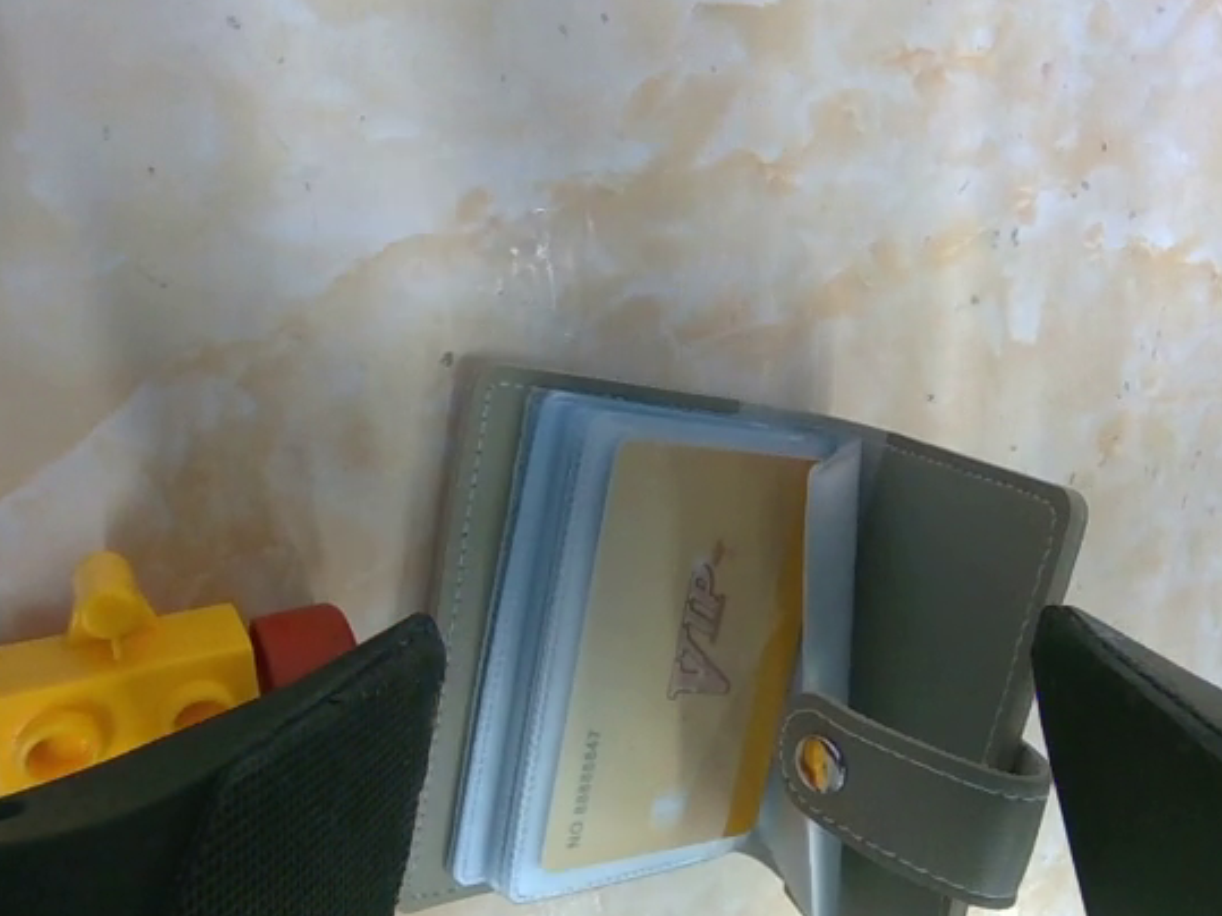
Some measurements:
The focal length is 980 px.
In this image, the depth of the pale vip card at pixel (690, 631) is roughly 18 cm.
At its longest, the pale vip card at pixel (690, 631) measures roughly 8 cm.
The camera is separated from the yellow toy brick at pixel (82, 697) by 13 cm.
